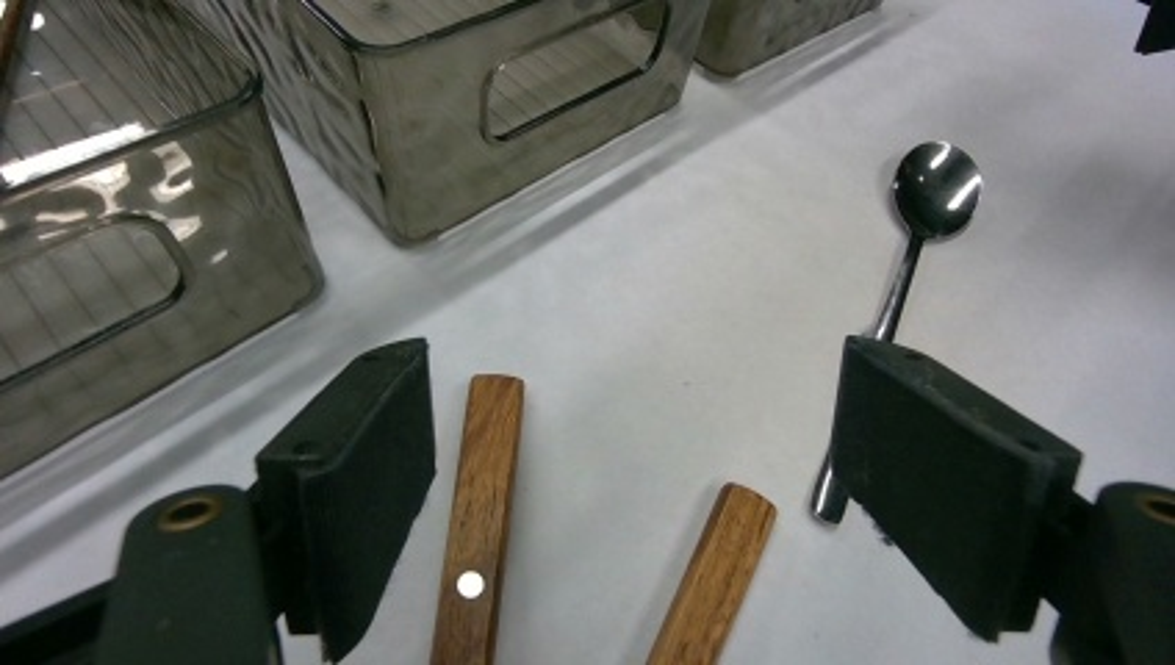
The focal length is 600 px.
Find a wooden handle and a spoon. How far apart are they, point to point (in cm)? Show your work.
Wooden handle: at (464, 635), depth ~ 13.4 cm
Spoon: at (935, 178), depth ~ 24.5 cm
Gap in the image plane ~ 21.5 cm
Depth gap = 24.5 - 13.4 = 11.1 cm
Straight-line distance = sqrt(gap in the image plane**2 + depth gap**2) = sqrt(21.5**2 + 11.1**2) = 24.2 cm
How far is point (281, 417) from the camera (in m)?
0.173
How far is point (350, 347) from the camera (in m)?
0.188
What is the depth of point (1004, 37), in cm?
35.0
